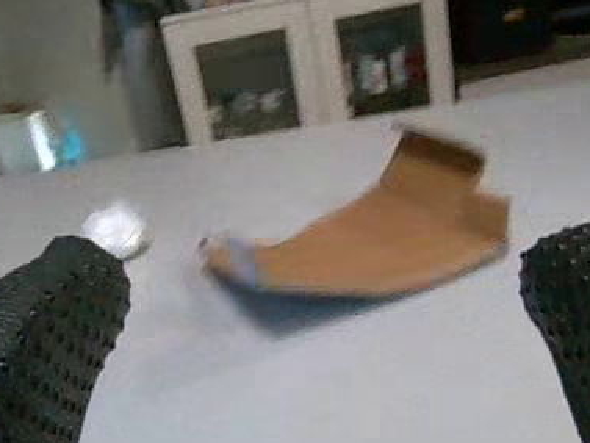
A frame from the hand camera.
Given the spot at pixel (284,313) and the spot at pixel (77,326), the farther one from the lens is the spot at pixel (284,313).
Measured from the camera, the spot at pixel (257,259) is 42.0 centimeters away.
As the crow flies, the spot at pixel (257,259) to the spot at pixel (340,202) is 11.7 centimeters.
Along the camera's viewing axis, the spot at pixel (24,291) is 7.6 centimeters out.
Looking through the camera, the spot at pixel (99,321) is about 9.0 centimeters away.
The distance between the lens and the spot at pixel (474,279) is 35.5 centimeters.
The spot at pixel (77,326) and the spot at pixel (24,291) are 1.0 centimeters apart.
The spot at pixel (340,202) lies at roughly 51.1 centimeters from the camera.
